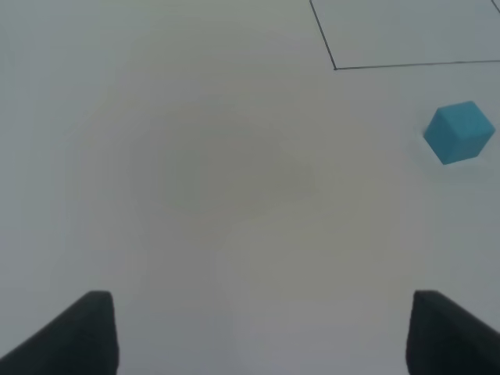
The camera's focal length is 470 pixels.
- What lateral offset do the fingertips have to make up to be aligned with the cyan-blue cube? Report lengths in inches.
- Close to 7.3 in to the right.
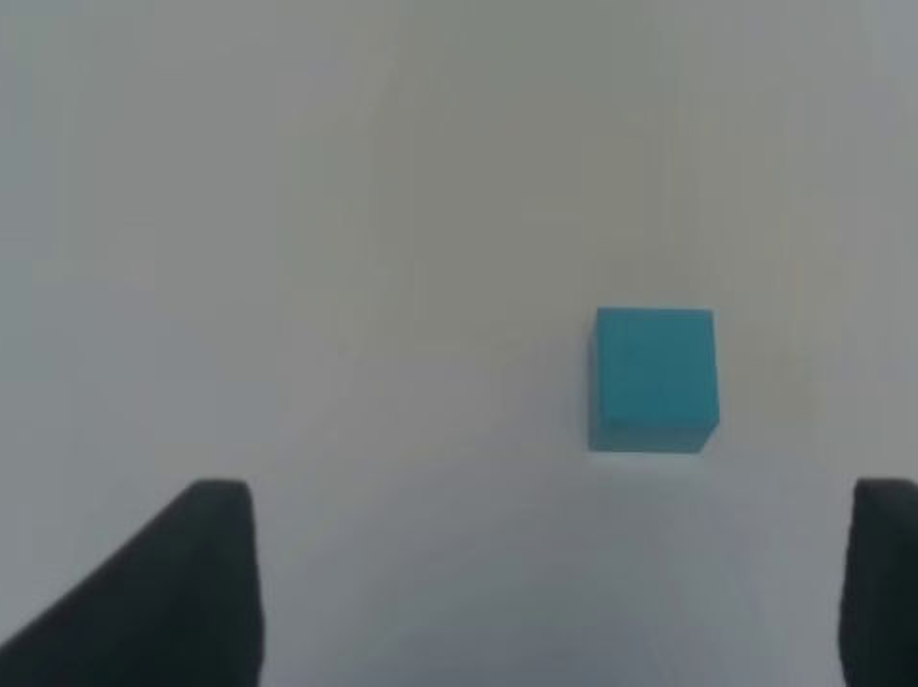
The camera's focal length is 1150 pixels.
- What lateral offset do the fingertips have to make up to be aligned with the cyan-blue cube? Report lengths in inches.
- Close to 1.5 in to the right.
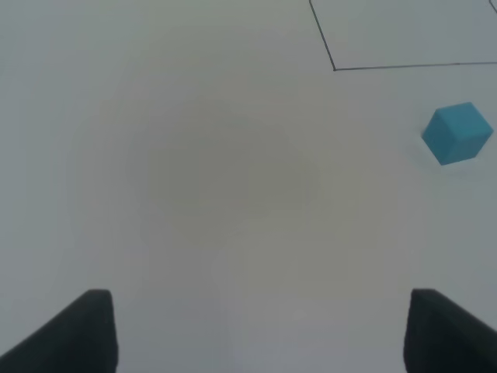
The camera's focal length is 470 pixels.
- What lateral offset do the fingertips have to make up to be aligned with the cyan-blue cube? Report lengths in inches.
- Close to 7.4 in to the right.
